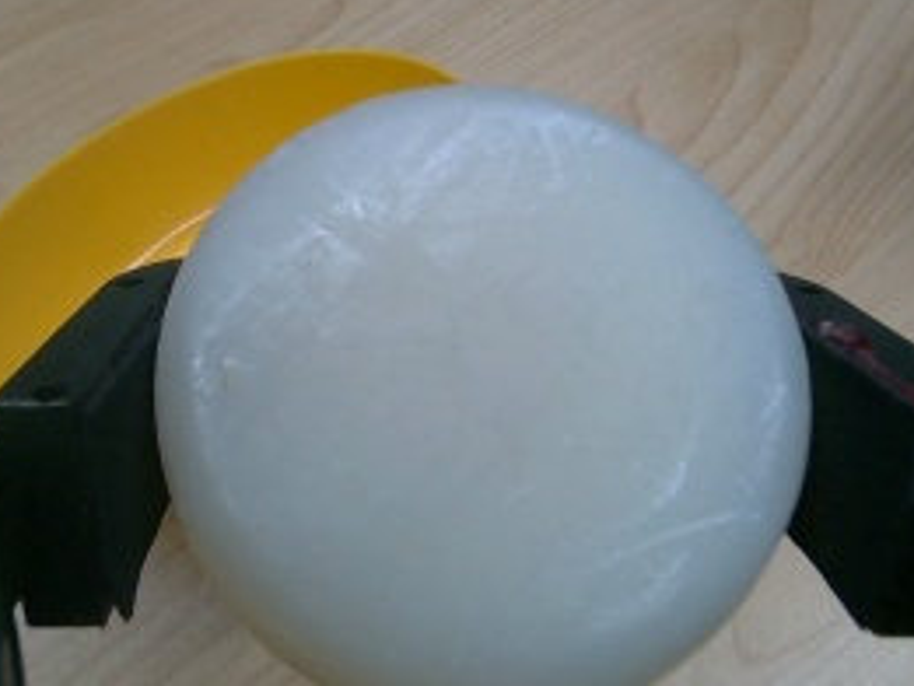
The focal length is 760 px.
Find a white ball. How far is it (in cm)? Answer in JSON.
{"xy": [481, 383], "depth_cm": 6.9}
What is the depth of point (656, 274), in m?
0.072
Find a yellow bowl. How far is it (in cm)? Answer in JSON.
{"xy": [106, 215], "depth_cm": 17.3}
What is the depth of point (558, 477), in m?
0.066
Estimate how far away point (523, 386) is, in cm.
6.9
